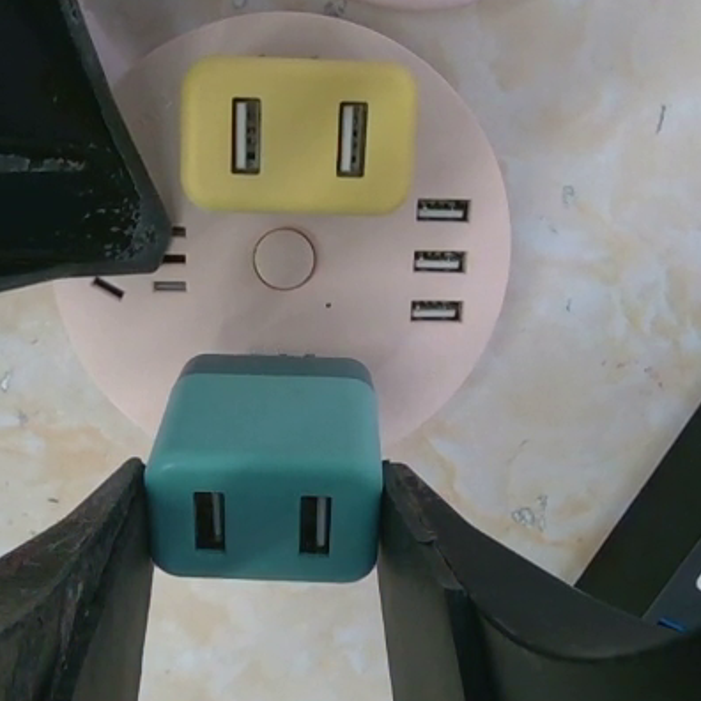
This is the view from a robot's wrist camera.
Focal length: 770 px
### Give me the width of the plug near (x=296, y=124), please.
2.5cm

### How long is the plug near (x=296, y=124)?
3.9cm

### Please tell me the depth of the plug near (x=296, y=124) as seen from the camera.
12.7cm

